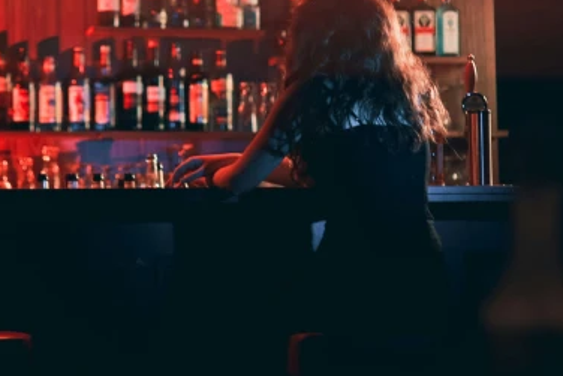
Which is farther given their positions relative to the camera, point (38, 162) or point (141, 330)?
point (38, 162)

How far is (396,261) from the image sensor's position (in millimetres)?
2287

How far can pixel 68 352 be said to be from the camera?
8.90 ft

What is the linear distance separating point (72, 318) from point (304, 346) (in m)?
0.68

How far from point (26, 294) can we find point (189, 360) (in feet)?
1.37

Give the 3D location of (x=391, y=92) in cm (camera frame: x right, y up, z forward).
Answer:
(22, 19, 234)

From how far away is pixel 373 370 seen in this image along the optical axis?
7.56ft

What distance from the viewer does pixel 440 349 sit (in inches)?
90.6

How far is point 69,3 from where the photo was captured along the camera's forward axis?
200 inches

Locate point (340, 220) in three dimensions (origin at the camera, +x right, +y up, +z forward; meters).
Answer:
(0.11, -0.06, 2.28)

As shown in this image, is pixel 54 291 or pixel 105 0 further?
pixel 105 0

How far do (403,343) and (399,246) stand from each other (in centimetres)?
19

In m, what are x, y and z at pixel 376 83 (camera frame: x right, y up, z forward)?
(0.19, 0.21, 2.36)

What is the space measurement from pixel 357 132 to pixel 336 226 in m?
0.19

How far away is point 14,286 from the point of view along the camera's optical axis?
271 cm

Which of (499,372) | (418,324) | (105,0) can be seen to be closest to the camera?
(499,372)

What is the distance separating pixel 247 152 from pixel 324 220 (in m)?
0.38

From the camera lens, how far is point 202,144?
205 inches

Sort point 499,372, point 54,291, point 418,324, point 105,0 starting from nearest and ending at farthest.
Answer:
1. point 499,372
2. point 418,324
3. point 54,291
4. point 105,0

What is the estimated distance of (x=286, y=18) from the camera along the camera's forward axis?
17.0ft

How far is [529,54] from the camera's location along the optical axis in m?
6.05

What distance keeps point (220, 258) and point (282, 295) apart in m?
0.17

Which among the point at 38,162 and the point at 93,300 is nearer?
the point at 93,300
